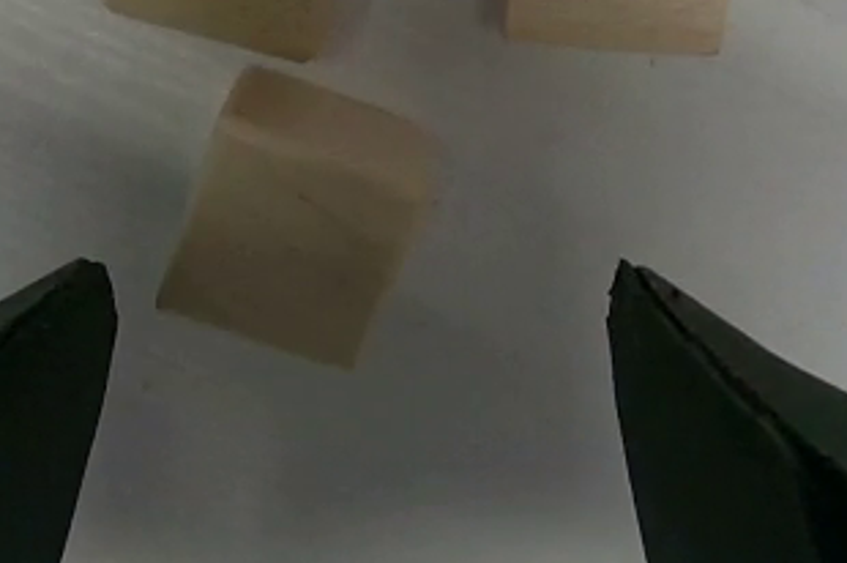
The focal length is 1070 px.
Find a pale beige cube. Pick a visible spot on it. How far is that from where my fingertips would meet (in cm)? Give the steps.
Where the fingertips would meet: pixel (359, 291), depth ≈ 14.9 cm
Pale beige cube: pixel (310, 209), depth ≈ 14.0 cm
Ahead = object depth - fingertip depth = 14.0 - 14.9 = -0.9 cm
Right of the fingertips ≈ -0.6 cm
Down from the fingertips ≈ -1.2 cm
Straight-line distance = sqrt(ahead^2 + right^2 + down^2) = sqrt((-0.9)^2 + (-0.6)^2 + (-1.2)^2) = 1.6 cm
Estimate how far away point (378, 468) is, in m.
0.189
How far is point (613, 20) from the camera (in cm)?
14.4
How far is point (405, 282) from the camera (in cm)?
17.7
